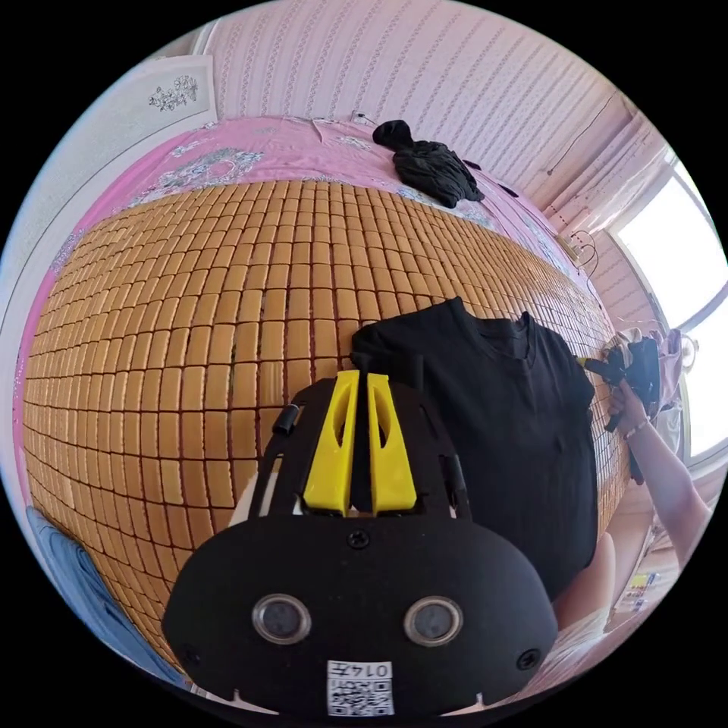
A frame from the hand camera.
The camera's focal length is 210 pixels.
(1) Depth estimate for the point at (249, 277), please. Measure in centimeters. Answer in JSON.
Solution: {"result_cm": 20.4}
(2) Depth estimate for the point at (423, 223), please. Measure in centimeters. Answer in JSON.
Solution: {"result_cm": 34.2}
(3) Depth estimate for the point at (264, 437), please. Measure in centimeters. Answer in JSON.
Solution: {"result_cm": 15.9}
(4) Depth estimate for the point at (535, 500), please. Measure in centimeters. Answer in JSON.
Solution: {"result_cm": 20.2}
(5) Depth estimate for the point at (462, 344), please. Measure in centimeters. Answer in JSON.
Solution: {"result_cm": 24.3}
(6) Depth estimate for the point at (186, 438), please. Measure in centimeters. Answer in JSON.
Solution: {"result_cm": 13.8}
